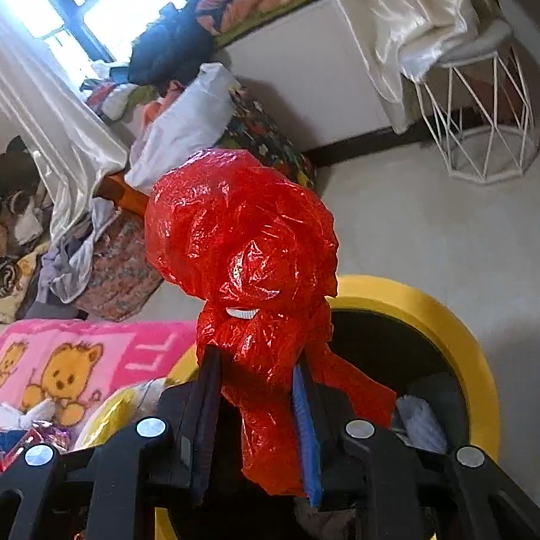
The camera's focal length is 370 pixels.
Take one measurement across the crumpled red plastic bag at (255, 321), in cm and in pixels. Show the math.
Physical size ≈ 5.3 cm
Opposite edges: (196, 348), (337, 285)
Size in pixels = √((337 - 196)² + (348 - 285)²) = 154 px
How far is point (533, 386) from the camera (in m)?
0.53
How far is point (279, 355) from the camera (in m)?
0.11
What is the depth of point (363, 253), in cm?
107.2
